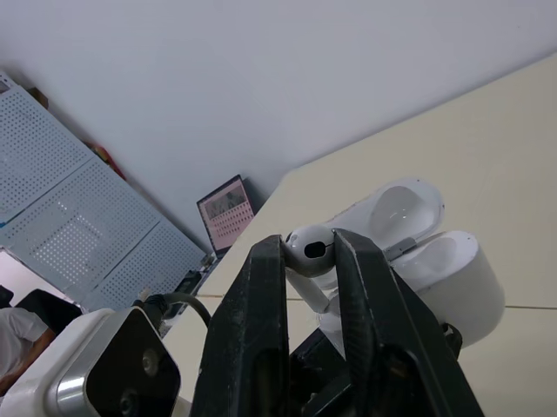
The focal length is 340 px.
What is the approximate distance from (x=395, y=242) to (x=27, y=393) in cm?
12.0

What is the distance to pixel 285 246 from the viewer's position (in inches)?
3.97

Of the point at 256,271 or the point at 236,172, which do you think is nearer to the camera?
the point at 256,271

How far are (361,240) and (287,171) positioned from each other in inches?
33.35

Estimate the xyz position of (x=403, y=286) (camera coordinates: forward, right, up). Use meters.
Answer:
(0.074, 0.027, -0.017)

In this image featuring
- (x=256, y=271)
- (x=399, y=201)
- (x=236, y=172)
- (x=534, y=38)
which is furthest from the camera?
(x=236, y=172)

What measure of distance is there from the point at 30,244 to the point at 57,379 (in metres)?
1.418

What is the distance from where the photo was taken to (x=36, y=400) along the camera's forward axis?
0.098 metres

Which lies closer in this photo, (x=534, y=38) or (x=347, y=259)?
(x=347, y=259)

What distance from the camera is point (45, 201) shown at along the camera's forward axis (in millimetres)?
1279

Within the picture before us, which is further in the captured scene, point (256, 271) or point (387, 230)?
point (387, 230)

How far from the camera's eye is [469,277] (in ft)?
0.283

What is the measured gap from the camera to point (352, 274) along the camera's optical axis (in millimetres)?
80

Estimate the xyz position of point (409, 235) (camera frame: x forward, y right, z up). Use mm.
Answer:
(104, 40, -9)

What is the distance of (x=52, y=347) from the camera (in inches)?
4.64

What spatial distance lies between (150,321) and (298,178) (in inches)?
25.94

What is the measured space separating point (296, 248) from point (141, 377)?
0.275 ft

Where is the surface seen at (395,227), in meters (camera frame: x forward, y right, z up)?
(0.108, 0.037, -0.006)

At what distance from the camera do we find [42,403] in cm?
9.9

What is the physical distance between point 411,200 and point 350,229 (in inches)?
0.84

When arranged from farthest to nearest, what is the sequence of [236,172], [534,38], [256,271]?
[236,172], [534,38], [256,271]

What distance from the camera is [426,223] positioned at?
0.101m

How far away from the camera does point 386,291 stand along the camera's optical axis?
0.231ft
